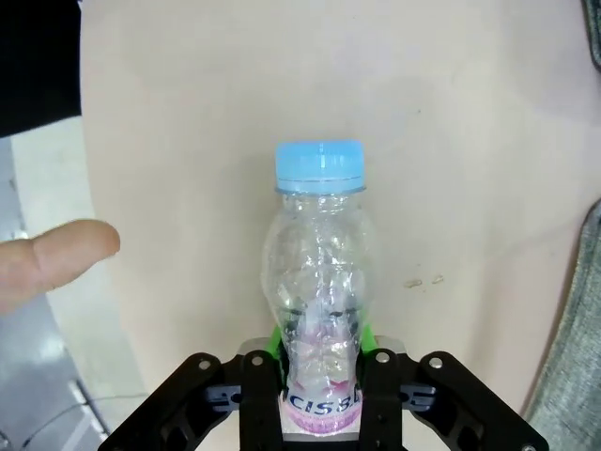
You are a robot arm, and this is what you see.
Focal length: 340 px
how long is the blue cap
[cm] -> around 2.9 centimeters
How wide does the blue cap measure (cm)? -> around 1.7 centimeters
The bottle is how far from the camera (cm)? -> around 10.7 centimeters
